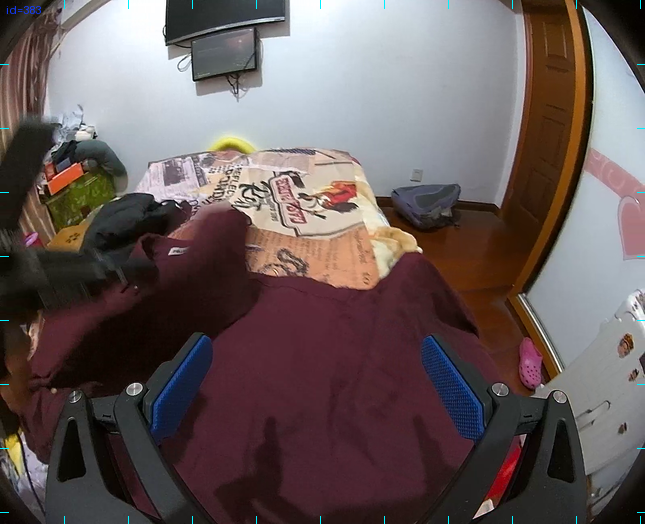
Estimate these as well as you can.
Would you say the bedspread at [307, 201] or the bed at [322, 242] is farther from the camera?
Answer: The bedspread.
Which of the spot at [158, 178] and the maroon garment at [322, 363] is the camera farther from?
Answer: The spot at [158, 178].
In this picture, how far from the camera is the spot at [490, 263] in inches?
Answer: 47.7 in.
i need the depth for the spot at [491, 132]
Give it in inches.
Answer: 51.4 in.
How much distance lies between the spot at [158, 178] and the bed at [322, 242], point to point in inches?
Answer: 23.6 in.
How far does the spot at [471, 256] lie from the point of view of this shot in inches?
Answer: 49.5 in.
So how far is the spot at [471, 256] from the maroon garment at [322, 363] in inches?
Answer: 55.3 in.
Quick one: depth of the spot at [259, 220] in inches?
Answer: 19.2 in.
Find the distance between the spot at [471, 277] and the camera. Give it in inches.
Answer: 44.2 in.
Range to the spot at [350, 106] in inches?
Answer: 49.7 in.
